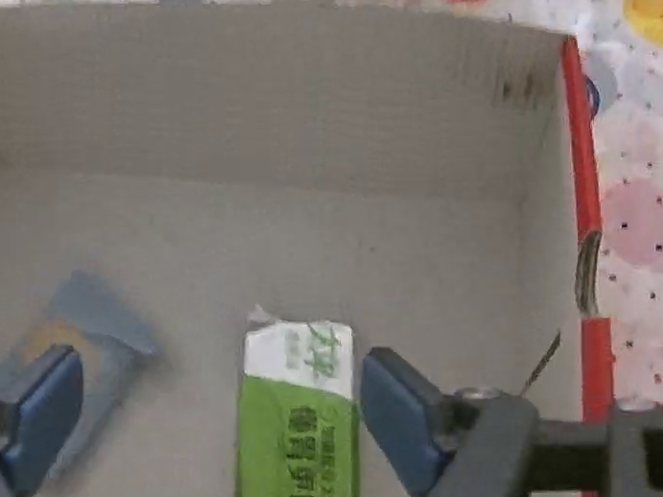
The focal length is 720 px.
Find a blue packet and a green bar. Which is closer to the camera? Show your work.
Blue packet: at (110, 349), depth ≈ 29.0 cm
Green bar: at (298, 449), depth ≈ 25.0 cm
Compare the depths: 25.0 < 29.0
Closer: green bar
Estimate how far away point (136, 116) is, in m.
0.329
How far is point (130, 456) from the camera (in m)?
0.278
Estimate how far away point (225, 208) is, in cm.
34.3
